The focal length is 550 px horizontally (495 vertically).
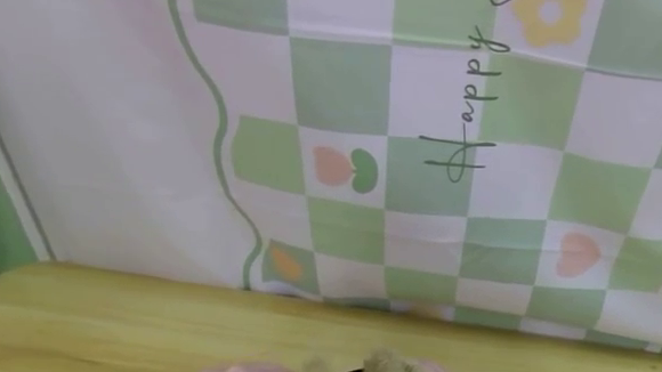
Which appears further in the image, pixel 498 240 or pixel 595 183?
pixel 498 240

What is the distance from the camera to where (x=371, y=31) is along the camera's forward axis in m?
0.483

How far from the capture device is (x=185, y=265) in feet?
2.427

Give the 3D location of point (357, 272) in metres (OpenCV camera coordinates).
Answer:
(0.029, 0.111, 0.641)

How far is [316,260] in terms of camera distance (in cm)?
65.1

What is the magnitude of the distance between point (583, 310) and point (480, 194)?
21.0 centimetres

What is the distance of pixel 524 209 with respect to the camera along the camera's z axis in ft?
1.742

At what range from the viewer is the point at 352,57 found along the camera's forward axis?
19.52 inches

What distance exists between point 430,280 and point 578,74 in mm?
296

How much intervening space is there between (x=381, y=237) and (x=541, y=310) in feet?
0.700

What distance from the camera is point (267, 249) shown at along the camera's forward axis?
68.7 cm

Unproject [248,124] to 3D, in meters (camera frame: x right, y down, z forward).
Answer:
(-0.076, -0.064, 0.571)

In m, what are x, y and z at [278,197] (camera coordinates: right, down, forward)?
(-0.055, 0.015, 0.617)

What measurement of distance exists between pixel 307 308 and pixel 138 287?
0.210 meters

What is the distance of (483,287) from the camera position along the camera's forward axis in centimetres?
59.3

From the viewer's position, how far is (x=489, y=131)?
50.5 centimetres

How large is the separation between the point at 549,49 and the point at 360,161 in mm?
204

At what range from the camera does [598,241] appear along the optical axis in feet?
1.728

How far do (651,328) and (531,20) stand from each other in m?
0.408
